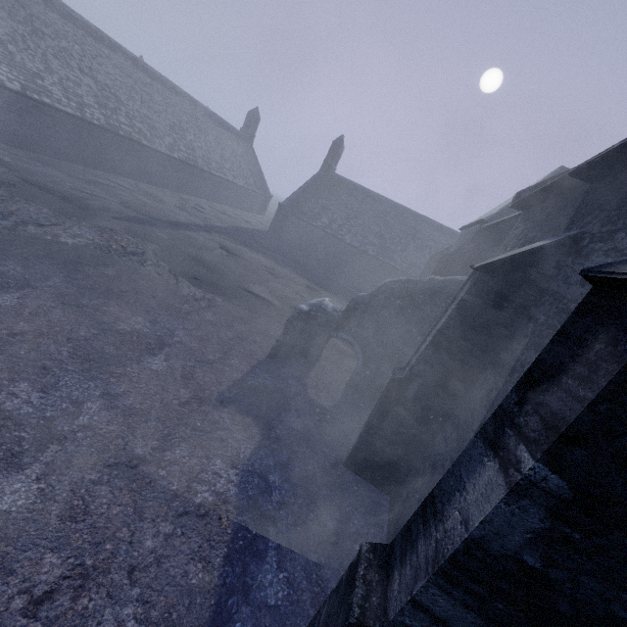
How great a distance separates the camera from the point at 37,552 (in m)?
3.36

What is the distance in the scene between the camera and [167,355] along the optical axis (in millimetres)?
7340

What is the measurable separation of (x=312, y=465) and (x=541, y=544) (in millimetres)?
5242

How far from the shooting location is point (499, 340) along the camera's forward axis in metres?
5.34

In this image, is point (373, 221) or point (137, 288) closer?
point (137, 288)

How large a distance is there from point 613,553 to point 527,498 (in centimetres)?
41

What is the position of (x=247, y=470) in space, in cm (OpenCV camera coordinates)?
(-116, 275, 548)

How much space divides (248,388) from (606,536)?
687 cm

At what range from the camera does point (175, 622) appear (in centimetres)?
336

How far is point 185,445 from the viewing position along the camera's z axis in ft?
17.6

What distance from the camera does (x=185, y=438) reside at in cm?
550

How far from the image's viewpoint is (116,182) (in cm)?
2169

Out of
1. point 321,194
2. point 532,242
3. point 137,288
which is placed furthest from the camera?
point 321,194

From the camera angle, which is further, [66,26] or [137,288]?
[66,26]

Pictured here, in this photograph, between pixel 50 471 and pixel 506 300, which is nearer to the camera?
pixel 50 471

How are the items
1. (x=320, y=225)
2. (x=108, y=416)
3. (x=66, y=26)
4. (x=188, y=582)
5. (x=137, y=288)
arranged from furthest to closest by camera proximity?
(x=320, y=225) → (x=66, y=26) → (x=137, y=288) → (x=108, y=416) → (x=188, y=582)

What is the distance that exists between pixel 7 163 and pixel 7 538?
18539 mm

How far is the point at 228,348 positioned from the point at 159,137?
26893 millimetres

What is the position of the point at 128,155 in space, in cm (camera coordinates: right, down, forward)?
(-1454, -1246, 2469)

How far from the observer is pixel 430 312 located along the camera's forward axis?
8828 millimetres

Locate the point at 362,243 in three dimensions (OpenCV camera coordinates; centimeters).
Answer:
(516, -730, 3269)

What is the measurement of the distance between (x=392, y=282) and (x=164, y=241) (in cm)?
1125

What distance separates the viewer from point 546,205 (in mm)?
7215
